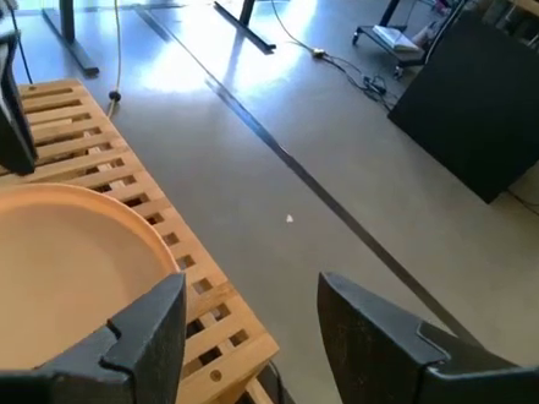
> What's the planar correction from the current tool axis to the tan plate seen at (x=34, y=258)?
Move the gripper 14.4cm left and 7.1cm down.
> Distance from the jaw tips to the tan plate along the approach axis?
16.3cm or so.
